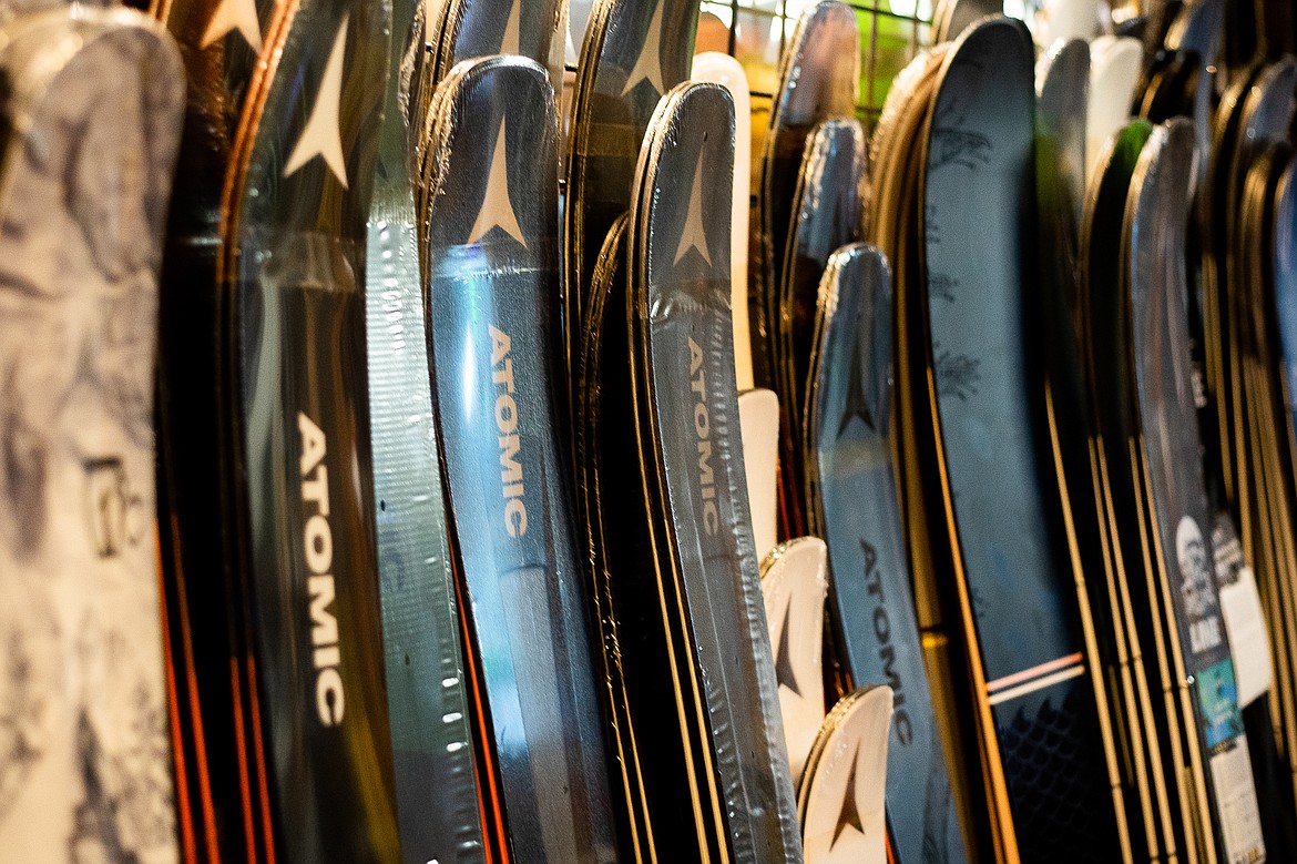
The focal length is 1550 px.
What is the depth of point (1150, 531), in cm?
132.2
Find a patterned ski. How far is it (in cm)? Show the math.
Location: (1006, 459)
Endpoints: (960, 38), (1051, 855)
Size in pixels = sqrt((1051 - 960)^2 + (855 - 38)^2) = 822 px
Real size ≈ 67.9 cm
Distance from the camera = focal length * real size / size in pixels = 1550 * 67.9 / 822 = 128.0 cm
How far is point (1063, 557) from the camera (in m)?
1.32
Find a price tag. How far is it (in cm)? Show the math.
Location: (1246, 636)
Endpoints: (1238, 570), (1254, 698)
Size in pixels = sqrt((1254 - 1238)^2 + (698 - 570)^2) = 129 px
Real size ≈ 12.0 cm
Distance from the camera = focal length * real size / size in pixels = 1550 * 12.0 / 129 = 144.2 cm
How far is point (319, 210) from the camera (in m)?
0.83
